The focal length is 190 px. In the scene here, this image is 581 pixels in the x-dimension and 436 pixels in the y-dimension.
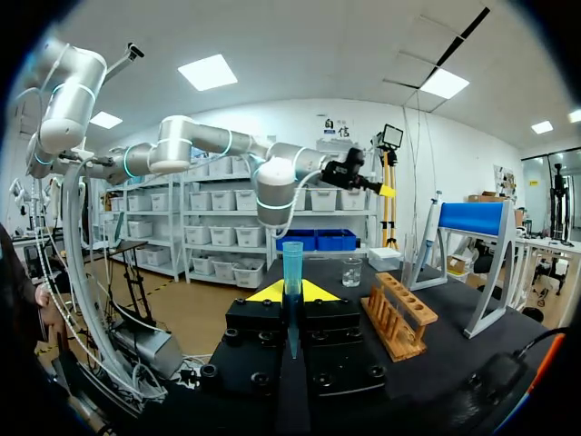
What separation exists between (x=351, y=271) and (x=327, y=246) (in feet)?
4.56

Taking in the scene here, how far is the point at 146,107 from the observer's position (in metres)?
2.09

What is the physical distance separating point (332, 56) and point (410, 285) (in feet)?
7.28

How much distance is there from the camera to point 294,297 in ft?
0.33

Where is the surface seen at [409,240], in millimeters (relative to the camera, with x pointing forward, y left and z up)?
(315, -220, -54)

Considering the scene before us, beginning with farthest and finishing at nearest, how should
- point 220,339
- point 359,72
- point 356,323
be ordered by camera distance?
1. point 359,72
2. point 220,339
3. point 356,323

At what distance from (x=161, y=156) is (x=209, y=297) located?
1847 mm

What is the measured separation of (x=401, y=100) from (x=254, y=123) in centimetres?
230.2

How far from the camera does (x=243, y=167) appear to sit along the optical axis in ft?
6.87

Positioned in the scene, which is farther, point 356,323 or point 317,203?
point 317,203

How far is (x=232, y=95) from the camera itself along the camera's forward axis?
235.1 centimetres

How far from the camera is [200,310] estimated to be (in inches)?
60.88

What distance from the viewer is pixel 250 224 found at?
251.5 cm

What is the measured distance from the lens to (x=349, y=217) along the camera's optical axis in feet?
8.24

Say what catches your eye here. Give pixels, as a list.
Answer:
- small beaker [351, 271]

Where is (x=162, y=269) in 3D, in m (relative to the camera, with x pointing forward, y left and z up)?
(2.207, 1.902, -0.827)

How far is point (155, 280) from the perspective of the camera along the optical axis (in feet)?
6.75

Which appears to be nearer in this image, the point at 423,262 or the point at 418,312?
the point at 418,312
